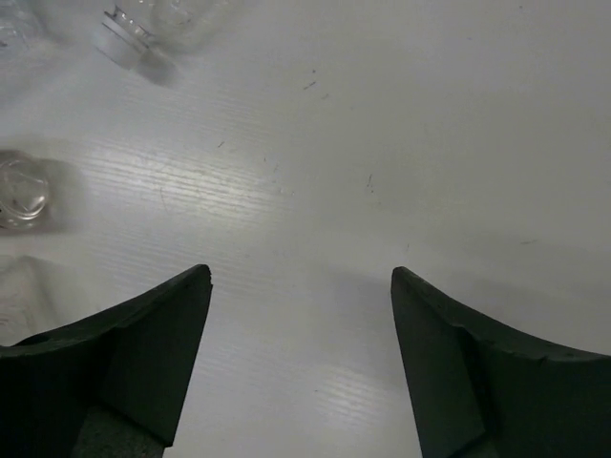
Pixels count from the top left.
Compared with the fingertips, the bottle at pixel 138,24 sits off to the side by 0.132m left.
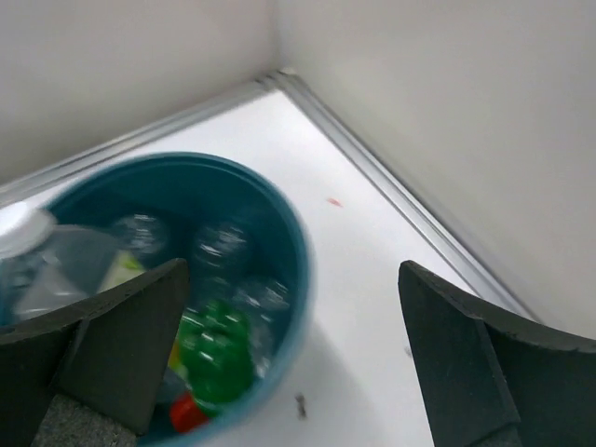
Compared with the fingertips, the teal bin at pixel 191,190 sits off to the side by 0.113m left.
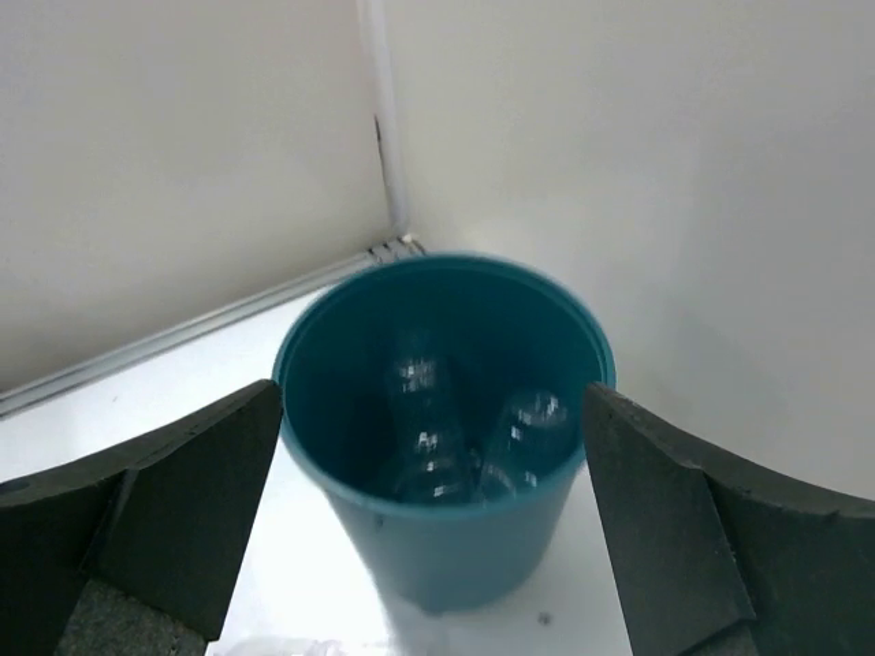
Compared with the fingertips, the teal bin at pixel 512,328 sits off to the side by 0.060m right.
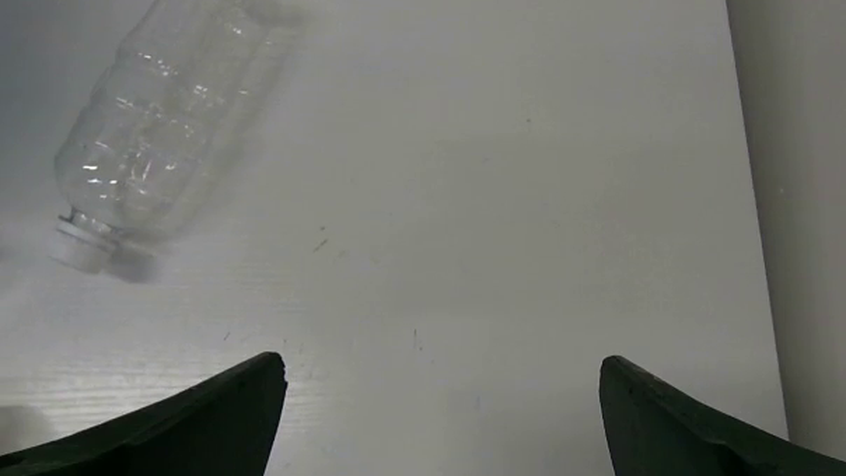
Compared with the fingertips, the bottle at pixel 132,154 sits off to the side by 0.212m left.
